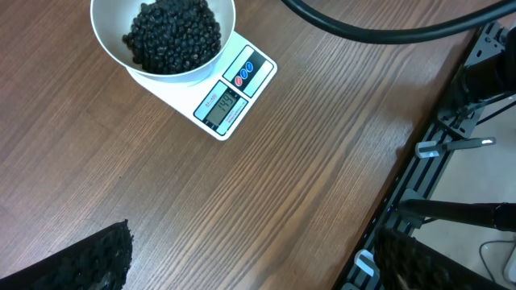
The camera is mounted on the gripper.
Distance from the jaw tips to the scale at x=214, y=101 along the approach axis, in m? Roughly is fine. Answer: About 0.30m
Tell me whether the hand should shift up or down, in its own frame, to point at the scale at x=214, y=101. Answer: Down
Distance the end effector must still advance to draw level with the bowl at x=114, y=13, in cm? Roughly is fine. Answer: About 30cm
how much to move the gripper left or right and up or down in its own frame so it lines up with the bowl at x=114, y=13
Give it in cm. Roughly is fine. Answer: Left: 18cm; up: 8cm
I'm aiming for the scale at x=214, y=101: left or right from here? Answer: Left
